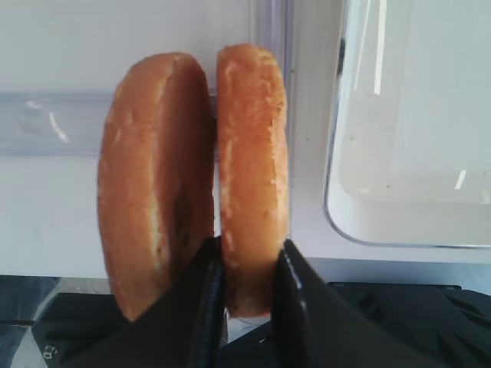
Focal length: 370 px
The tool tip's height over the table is 8.0 centimeters.
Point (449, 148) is 0.0 centimeters above the table.
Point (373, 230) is 1.9 centimeters above the table.
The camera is 16.8 centimeters above the table.
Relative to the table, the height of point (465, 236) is 1.9 centimeters.
